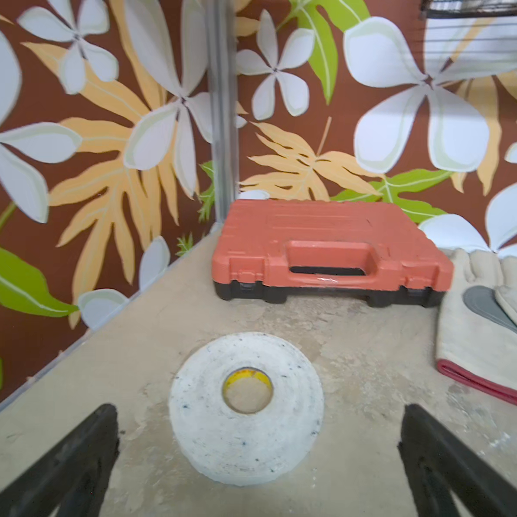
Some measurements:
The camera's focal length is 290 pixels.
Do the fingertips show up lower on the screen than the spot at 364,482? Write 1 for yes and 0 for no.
0
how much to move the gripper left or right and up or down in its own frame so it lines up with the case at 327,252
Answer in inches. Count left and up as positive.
-3.1, -2.4
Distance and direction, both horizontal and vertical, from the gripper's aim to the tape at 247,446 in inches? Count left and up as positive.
+0.3, -4.4
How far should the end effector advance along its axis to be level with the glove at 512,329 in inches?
6.7
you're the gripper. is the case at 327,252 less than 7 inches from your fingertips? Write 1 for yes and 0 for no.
0
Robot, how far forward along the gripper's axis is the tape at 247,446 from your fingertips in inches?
2.5
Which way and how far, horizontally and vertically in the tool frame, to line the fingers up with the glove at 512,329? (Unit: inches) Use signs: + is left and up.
-10.1, -4.2
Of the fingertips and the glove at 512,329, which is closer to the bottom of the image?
the fingertips
